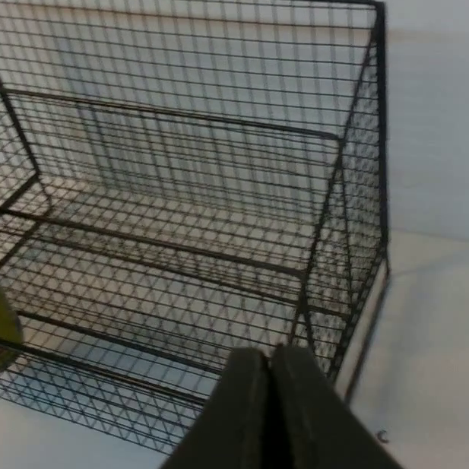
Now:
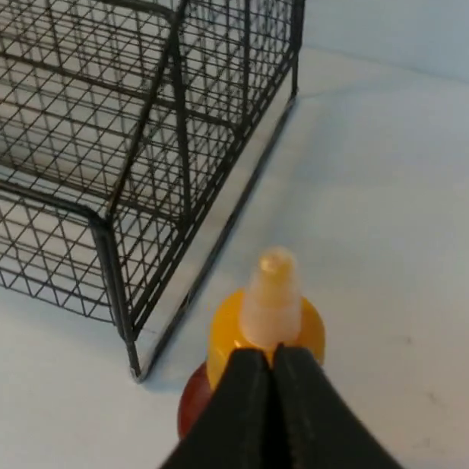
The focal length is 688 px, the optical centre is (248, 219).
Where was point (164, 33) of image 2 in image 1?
[280, 232]
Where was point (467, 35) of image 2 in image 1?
out of view
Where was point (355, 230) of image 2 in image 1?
[453, 389]
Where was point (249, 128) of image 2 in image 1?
[356, 314]
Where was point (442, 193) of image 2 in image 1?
out of view
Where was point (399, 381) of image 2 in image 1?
out of view
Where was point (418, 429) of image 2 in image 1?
out of view
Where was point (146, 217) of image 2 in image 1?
hidden
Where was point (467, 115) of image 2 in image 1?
out of view
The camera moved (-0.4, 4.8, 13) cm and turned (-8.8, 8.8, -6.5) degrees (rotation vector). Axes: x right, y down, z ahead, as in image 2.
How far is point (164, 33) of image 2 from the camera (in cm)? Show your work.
Match in image 1: (280, 232)
Lens distortion: small
With the camera's turn undone = (280, 232) rotated by (8.8, -8.8, 6.5) degrees = (178, 123)
Parallax in y = 123 - 33 = 90 px
Pixels from centre = 123 - 219 = -96 px
Depth = (focal length * move down - pixels from centre * move ahead) / parallax = (688 * 4.8 - (-96) * 13) / 90 = (3302.4 - (-1248)) / 90 = 4550.4 / 90 = 50.6 cm
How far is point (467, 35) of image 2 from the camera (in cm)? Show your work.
Match in image 1: out of view, so can't triangulate
Depth by eye ≈ 45.8 cm
